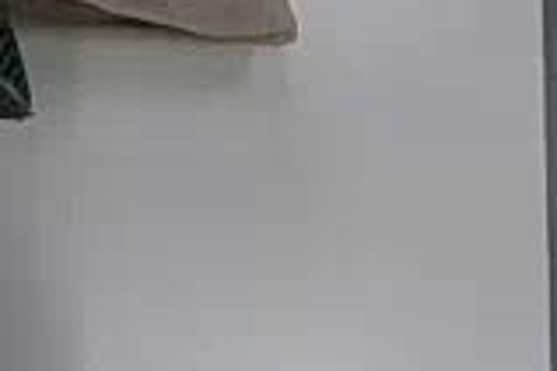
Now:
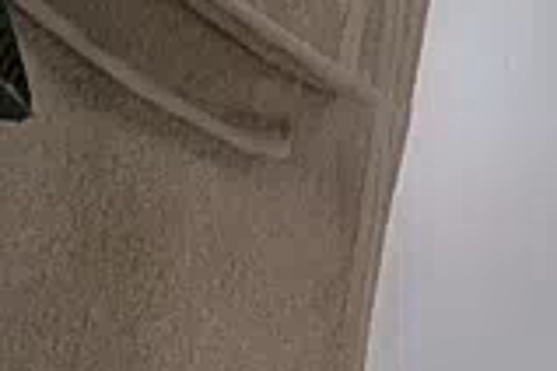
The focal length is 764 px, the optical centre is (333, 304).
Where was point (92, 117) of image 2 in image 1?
out of view
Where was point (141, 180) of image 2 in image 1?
out of view
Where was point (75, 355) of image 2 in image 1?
out of view
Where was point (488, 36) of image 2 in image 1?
out of view
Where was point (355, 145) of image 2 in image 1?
out of view
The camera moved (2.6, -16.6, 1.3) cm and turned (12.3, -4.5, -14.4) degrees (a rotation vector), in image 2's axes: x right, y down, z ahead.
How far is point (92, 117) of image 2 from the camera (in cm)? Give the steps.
Match in image 1: out of view, so can't triangulate
Estimated depth ≈ 24.5 cm
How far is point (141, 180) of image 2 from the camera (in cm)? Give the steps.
Match in image 1: out of view, so can't triangulate
Estimated depth ≈ 25.6 cm
